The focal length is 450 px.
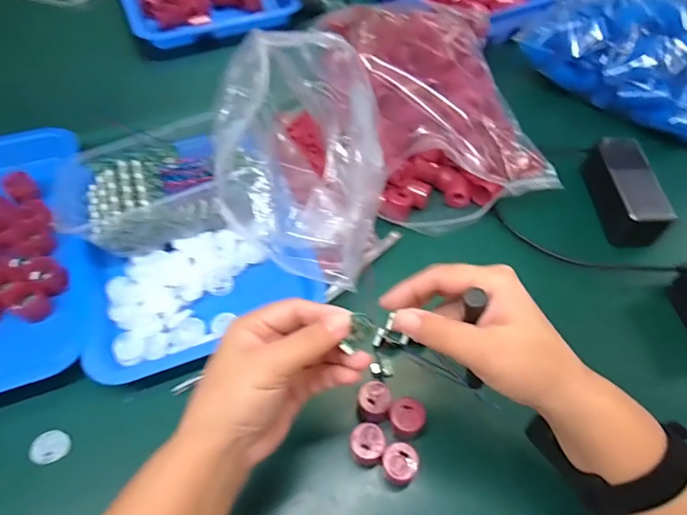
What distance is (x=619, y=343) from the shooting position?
18.72 inches

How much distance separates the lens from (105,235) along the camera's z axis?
1.527 feet

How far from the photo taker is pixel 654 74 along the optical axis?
0.584 m

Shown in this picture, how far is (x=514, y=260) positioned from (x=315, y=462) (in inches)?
12.05

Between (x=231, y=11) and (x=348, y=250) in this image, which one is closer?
(x=348, y=250)

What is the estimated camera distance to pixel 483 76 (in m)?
0.557

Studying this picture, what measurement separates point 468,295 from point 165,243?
356 millimetres

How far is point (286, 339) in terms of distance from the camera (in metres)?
0.279

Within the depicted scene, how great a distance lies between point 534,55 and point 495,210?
274 millimetres

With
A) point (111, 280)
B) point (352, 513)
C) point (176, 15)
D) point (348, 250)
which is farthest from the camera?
point (176, 15)

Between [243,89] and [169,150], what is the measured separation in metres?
0.180

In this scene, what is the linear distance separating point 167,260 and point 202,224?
0.171 feet

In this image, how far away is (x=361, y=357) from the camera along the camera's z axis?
29.1cm

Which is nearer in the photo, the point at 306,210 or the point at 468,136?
the point at 306,210

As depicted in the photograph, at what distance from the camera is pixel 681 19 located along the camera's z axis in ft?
1.932

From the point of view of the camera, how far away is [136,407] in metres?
0.619

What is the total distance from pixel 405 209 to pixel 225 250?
205 mm

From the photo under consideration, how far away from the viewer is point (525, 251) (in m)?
0.514

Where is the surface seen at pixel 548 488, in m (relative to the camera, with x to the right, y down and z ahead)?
(0.165, 0.185, 0.355)

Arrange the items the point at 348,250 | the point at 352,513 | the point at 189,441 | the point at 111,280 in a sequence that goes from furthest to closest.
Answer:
the point at 111,280, the point at 348,250, the point at 352,513, the point at 189,441

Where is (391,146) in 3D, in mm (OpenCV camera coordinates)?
(56, -130, 529)

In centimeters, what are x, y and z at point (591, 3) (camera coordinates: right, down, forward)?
(35.4, -36.2, 62.8)
